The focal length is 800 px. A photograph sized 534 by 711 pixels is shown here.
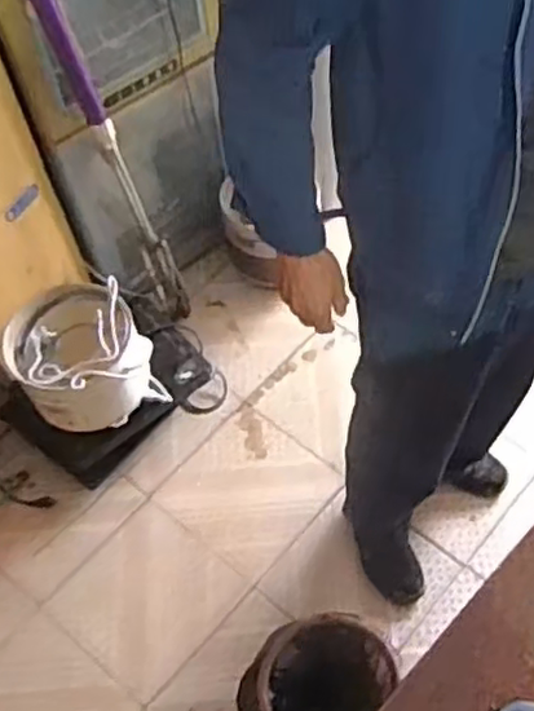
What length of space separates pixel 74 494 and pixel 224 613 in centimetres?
40.0

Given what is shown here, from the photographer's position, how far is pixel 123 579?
157.2cm

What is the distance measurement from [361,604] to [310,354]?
0.600 metres

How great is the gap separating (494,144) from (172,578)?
1.103 m

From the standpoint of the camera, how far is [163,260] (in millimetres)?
1763

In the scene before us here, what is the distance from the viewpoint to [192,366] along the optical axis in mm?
1675

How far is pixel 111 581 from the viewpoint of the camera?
157.1 cm

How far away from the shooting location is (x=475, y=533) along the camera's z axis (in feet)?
5.143

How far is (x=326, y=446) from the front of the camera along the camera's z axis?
5.528ft

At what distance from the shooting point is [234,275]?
193.8cm

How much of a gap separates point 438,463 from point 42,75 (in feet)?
3.025

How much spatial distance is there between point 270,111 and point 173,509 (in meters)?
1.000

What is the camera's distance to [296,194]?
0.885 m

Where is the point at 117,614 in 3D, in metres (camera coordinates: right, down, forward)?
(-0.287, 0.506, 1.537)

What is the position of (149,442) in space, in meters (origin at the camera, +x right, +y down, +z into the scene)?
(-0.243, 0.190, 1.701)

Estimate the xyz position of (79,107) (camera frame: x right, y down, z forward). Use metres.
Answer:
(-0.322, -0.424, 1.479)

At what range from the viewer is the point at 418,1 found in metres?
0.705

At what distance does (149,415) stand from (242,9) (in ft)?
3.189
